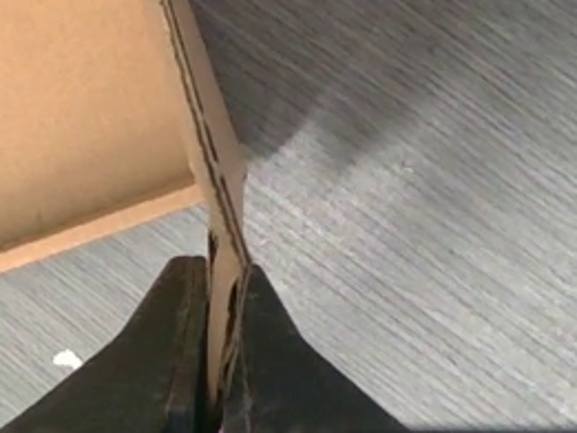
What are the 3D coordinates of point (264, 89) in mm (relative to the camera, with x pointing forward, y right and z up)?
(278, -7, 37)

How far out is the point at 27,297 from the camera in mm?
317

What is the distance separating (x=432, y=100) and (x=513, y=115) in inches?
0.88

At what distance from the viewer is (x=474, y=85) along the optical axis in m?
0.264

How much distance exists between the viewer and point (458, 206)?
0.897ft

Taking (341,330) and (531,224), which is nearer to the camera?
(531,224)

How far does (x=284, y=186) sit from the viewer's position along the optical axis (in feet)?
0.935

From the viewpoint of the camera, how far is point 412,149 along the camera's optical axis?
0.273 meters

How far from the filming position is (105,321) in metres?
0.313

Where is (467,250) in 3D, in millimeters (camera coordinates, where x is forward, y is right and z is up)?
(276, 50, -9)

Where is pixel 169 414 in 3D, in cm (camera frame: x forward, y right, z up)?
(8.5, -1.1, -1.7)

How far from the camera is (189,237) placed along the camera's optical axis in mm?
296

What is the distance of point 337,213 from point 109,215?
6.8 centimetres

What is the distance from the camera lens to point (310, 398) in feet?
0.293

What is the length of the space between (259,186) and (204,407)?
0.640 ft

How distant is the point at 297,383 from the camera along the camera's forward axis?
3.70 inches

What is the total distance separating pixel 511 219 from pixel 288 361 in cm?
18.3

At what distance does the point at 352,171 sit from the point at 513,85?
51 millimetres
